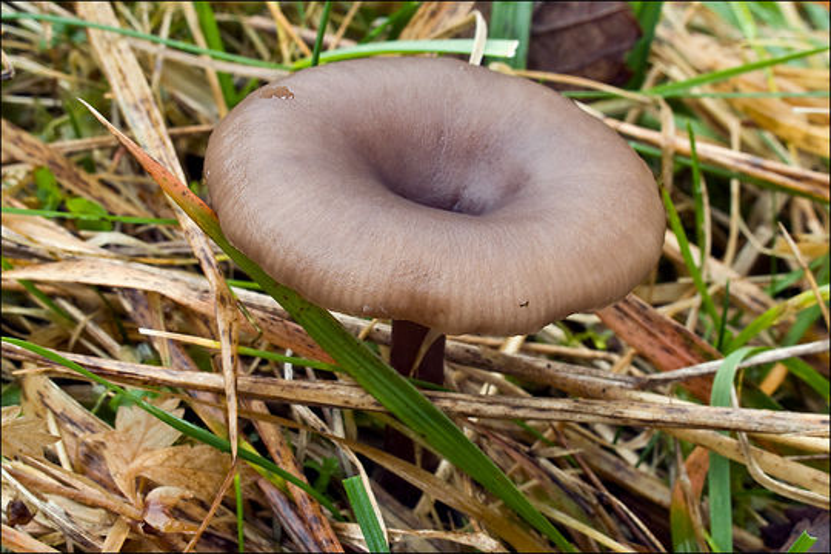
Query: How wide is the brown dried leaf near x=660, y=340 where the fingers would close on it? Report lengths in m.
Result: Approximately 0.006 m.
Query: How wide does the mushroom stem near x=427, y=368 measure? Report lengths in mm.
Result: Approximately 7 mm.
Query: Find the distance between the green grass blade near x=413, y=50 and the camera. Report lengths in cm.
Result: Approximately 16.8 cm.
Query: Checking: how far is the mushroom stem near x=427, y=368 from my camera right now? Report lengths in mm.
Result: Approximately 155 mm.
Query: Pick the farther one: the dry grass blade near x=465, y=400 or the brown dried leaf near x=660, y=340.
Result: The brown dried leaf.
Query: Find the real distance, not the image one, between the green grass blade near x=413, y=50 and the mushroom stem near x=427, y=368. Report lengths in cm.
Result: Approximately 4.3 cm.
